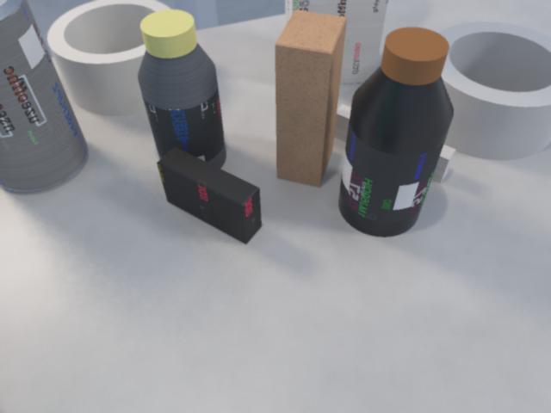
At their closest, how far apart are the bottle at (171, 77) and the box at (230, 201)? 5 millimeters.
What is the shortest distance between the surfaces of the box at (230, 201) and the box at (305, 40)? 41 millimeters.
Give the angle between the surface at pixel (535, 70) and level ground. 90 degrees.
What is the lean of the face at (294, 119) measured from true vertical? 0 degrees.
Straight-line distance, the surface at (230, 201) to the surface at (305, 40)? 97 millimeters.
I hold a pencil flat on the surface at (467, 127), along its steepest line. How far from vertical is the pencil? 0 degrees.
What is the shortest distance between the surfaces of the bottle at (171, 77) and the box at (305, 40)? 41 millimeters.
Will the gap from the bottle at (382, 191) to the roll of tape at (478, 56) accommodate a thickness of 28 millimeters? Yes.
